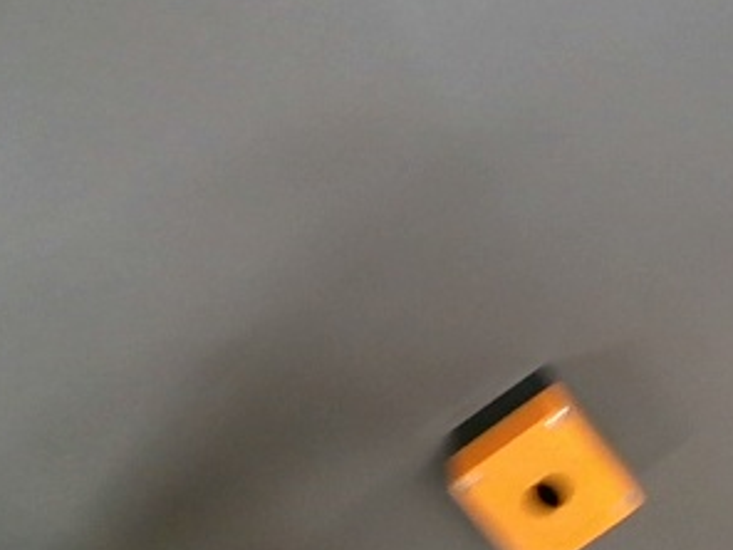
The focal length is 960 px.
lens-to-point at 518,187 distance	54 cm
the point at 541,439 range from camera	51 cm
distance camera to the point at 95,192	55 cm
the point at 137,400 depth	58 cm
range to the point at 664,278	55 cm
